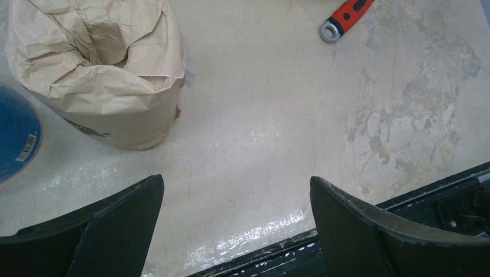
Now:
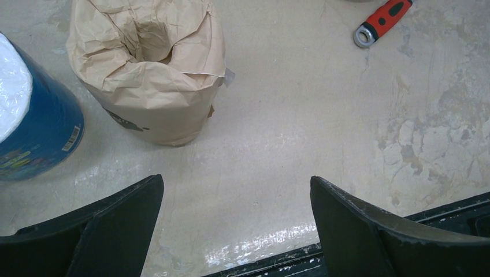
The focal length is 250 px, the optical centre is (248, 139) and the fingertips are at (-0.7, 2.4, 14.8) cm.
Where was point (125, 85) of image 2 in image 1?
[76, 91]
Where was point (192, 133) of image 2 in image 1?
[160, 135]
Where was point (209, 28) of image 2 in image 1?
[165, 28]
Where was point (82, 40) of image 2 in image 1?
[22, 44]
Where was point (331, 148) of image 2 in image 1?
[302, 143]
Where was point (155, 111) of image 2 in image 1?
[112, 116]
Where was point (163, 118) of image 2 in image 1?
[122, 122]
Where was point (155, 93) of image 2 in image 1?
[110, 98]
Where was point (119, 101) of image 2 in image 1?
[70, 107]
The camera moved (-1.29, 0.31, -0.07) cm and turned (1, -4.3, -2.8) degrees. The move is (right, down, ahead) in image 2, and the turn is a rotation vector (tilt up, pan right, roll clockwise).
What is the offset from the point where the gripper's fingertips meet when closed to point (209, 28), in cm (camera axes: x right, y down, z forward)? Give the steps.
Same point in image 1: (165, 28)
Lens distortion: small
Corrected for the turn = (165, 28) rotated by (-1, 4.3, 2.8) degrees = (191, 32)
Shift in x = 191 − 209 = -18 px
Pixels from centre = 191 − 248 = -57 px
Depth = (focal length × move right − pixels from centre × move ahead) ÷ shift = (250 × (-1.29) − (-57) × (-0.07)) ÷ (-18) = (-322.5 − 3.99) ÷ (-18) = -326.49 ÷ (-18) = 18.1 cm
Right of the camera = (x − centre x) × depth ÷ focal length = (209 − 248) × 18.1 ÷ 250 = -2.8 cm
Down from the camera = (y − centre y) × depth ÷ focal length = (28 − 139) × 18.1 ÷ 250 = -8.0 cm
Offset = (right, down, depth) − fingertips = (-2.8, -8.0, 18.1) − (-0.7, 2.4, 14.8) = (-2.1, -10.4, 3.3) cm
Would closing now pinch that exact spot? no
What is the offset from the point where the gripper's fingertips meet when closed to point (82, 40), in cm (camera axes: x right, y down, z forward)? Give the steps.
Same point in image 1: (22, 44)
Lens distortion: small
Corrected for the turn = (22, 44) rotated by (-1, 4.3, 2.8) degrees = (60, 45)
Shift in x = 60 − 82 = -22 px
Pixels from centre = 60 − 248 = -188 px
Depth = (focal length × move right − pixels from centre × move ahead) ÷ shift = (250 × (-1.29) − (-188) × (-0.07)) ÷ (-22) = (-322.5 − 13.16) ÷ (-22) = -335.66 ÷ (-22) = 15.3 cm
Right of the camera = (x − centre x) × depth ÷ focal length = (82 − 248) × 15.3 ÷ 250 = -10.2 cm
Down from the camera = (y − centre y) × depth ÷ focal length = (40 − 139) × 15.3 ÷ 250 = -6.1 cm
Offset = (right, down, depth) − fingertips = (-10.2, -6.1, 15.3) − (-0.7, 2.4, 14.8) = (-9.5, -8.5, 0.5) cm
Would closing now pinch that exact spot? no
